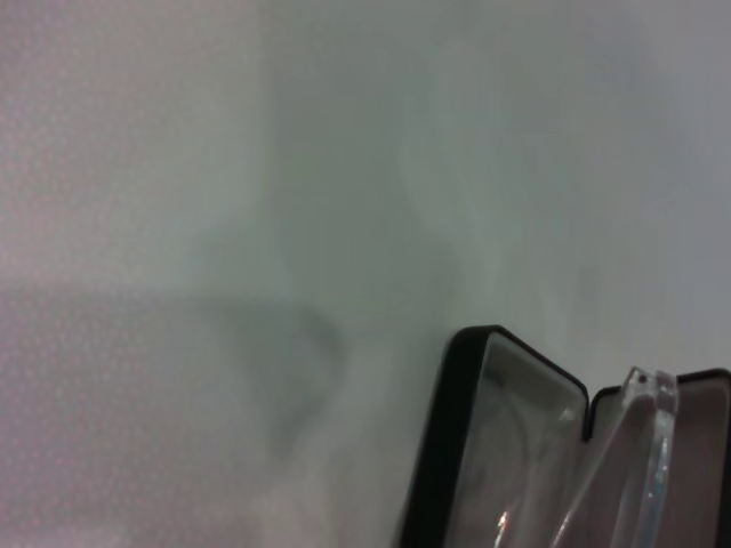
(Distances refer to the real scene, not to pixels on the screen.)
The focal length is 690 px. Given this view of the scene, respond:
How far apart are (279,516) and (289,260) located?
0.204 feet

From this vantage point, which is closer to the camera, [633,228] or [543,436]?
[543,436]

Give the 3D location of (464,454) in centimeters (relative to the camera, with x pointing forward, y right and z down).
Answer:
(19.8, 2.6, 5.1)

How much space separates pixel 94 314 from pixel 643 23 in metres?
0.299

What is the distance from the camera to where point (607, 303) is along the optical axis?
29.0cm

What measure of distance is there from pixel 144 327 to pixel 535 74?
0.599 feet

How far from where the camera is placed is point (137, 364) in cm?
14.4

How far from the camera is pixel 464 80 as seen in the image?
23.1cm

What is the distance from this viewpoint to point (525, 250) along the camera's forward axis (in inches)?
9.88

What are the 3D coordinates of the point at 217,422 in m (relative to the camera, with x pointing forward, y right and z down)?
(0.157, -0.035, 0.033)

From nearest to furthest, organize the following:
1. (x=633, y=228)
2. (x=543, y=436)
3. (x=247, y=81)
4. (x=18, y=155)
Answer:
1. (x=18, y=155)
2. (x=247, y=81)
3. (x=543, y=436)
4. (x=633, y=228)

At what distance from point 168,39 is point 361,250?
0.239 ft

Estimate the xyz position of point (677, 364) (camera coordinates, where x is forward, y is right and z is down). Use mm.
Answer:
(332, 145, 42)

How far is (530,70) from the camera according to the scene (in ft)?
0.855

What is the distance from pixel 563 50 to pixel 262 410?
196 millimetres

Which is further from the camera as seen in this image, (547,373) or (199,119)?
(547,373)

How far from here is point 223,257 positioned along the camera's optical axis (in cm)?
16.0

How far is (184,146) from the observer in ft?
0.508

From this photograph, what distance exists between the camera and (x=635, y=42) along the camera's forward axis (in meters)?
0.327

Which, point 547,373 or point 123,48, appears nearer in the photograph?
point 123,48

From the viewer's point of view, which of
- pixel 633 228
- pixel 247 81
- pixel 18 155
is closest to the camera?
pixel 18 155

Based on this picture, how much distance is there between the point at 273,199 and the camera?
0.172m

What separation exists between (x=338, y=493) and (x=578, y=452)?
0.316ft
